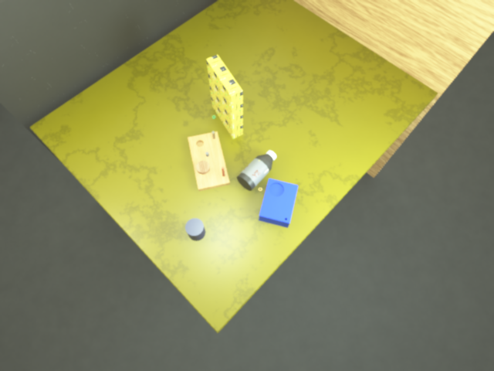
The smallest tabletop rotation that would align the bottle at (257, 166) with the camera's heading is 39 deg.
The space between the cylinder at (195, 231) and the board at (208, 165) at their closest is 4 inches.
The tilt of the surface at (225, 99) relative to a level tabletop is 90 deg.
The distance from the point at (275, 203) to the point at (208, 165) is 9 inches.
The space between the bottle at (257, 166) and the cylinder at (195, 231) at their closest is 6 inches.
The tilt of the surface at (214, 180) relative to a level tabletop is 0 deg.
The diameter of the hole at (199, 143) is 1 inch.
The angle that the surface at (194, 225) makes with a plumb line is 90 deg.
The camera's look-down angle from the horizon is 66 deg.
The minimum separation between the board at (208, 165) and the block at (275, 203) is 4 inches.
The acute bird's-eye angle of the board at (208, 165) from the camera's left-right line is 76 deg.
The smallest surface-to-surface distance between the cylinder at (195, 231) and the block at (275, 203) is 6 inches.
